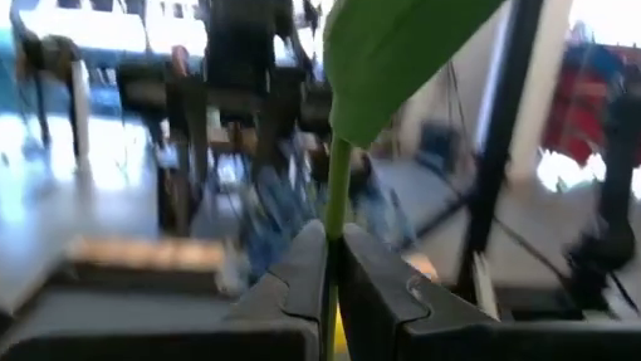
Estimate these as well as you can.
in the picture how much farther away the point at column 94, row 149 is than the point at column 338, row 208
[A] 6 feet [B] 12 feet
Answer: B
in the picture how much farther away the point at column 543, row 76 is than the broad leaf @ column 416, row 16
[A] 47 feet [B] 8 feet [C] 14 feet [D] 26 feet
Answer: C
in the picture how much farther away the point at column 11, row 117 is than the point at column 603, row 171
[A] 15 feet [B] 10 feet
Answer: B
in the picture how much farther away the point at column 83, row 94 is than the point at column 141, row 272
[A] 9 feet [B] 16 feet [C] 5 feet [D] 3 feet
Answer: A
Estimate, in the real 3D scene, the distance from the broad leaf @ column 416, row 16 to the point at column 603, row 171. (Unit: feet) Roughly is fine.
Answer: 3 feet
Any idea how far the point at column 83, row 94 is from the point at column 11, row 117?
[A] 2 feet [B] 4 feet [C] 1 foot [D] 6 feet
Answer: B
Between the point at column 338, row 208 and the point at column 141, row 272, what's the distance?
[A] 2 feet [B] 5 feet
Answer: A
